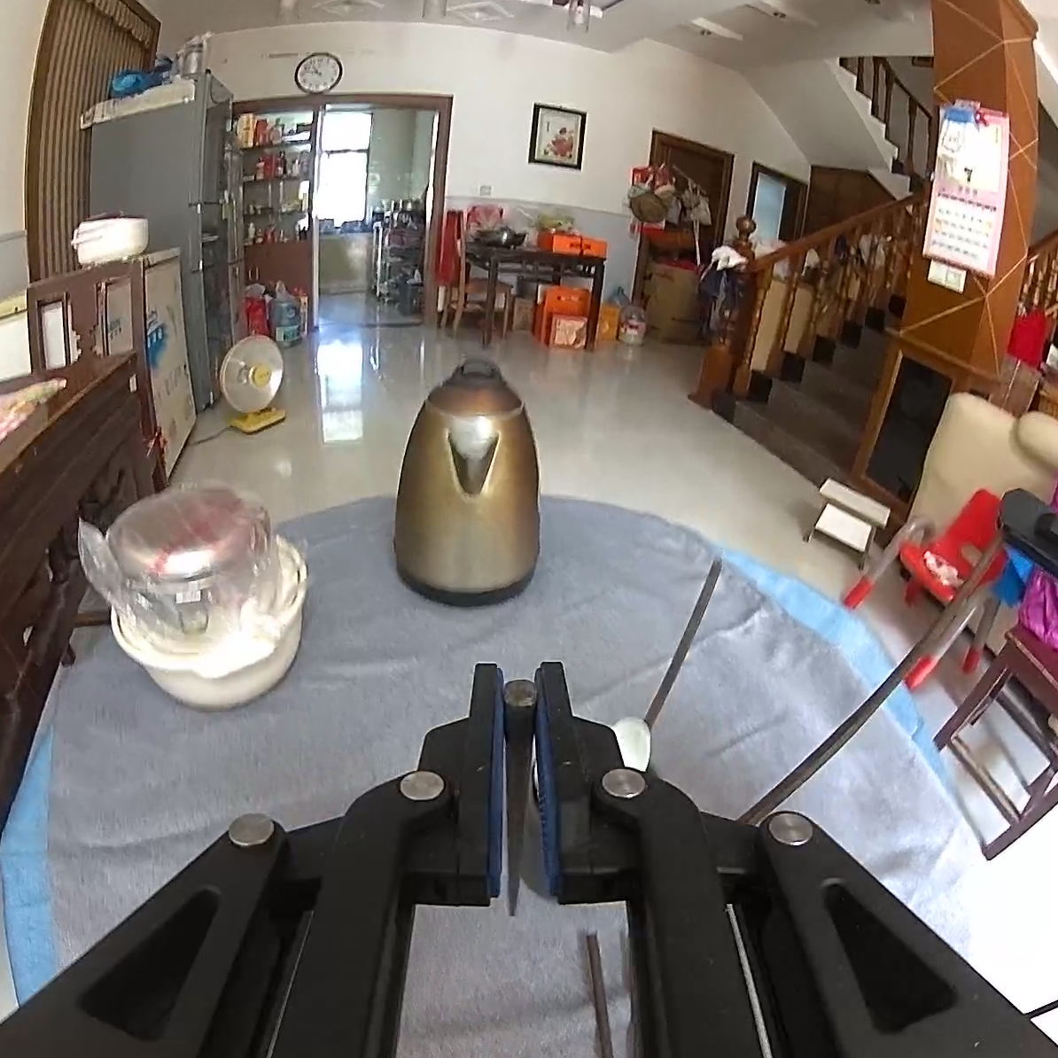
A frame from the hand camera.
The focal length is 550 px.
Would the brass-coloured kettle make it through a 20 cm-wide passage?

yes

Which lies at a shorter distance from the camera: the white bowl at column 252, row 660 or the brass-coloured kettle?

the white bowl

What's the biggest dimension of the brass-coloured kettle?

24.0 cm

How far back from the lens is the grey cloth?

33.7 cm

